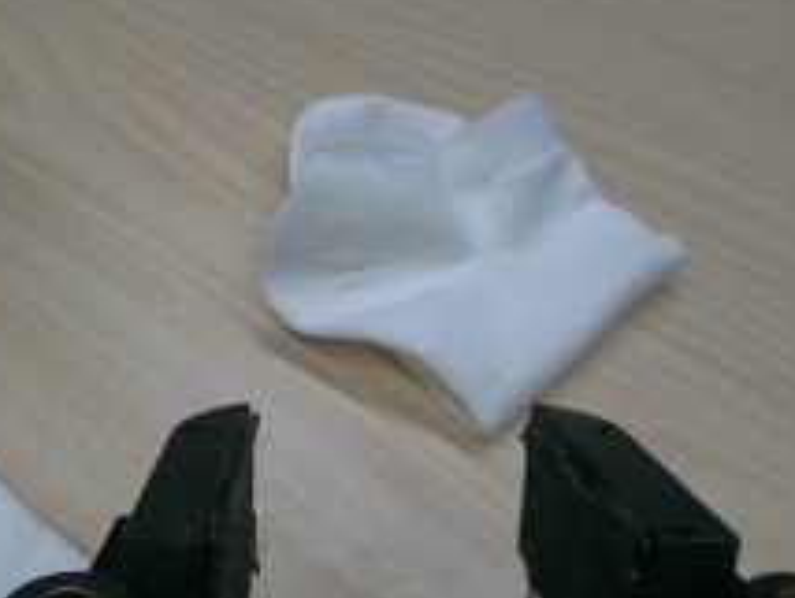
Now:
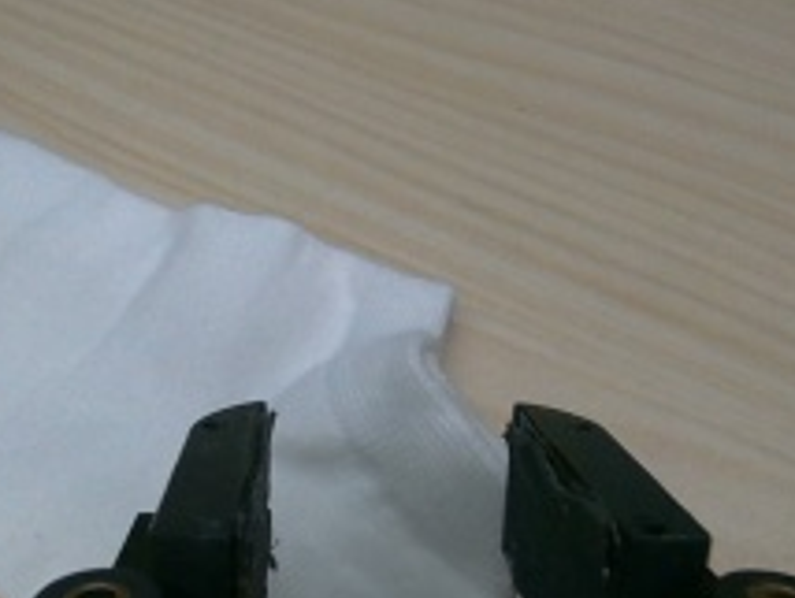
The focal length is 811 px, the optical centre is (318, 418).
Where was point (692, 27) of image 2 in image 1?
[754, 141]
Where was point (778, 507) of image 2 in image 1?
[781, 512]
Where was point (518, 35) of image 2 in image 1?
[614, 129]
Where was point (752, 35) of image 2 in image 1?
out of view
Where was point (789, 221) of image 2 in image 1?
out of view
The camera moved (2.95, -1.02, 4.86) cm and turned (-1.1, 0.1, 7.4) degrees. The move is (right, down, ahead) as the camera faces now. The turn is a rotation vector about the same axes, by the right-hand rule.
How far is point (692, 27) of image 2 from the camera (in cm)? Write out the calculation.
Match in image 1: (754, 141)
Lens distortion: small
With the camera's turn undone = (754, 141) rotated by (1.1, -0.1, -7.4) degrees = (715, 70)
Shift in y = 70 - 27 = 43 px
Pixels from centre = 70 - 418 = -348 px
Depth = (focal length * move down - pixels from centre * move ahead) / shift = (811 * (-1.02) - (-348) * 4.86) / 43 = (-827.22 - (-1691.28)) / 43 = 864.06 / 43 = 20.1 cm
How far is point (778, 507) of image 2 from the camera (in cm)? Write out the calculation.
Match in image 1: (781, 512)
Lens distortion: small
With the camera's turn undone = (781, 512) rotated by (1.1, -0.1, -7.4) degrees = (786, 436)
Shift in y = 436 - 507 = -71 px
Pixels from centre = 436 - 418 = 18 px
Depth = (focal length * move down - pixels from centre * move ahead) / shift = (811 * (-1.02) - 18 * 4.86) / (-71) = (-827.22 - 87.48) / (-71) = -914.7 / (-71) = 12.9 cm
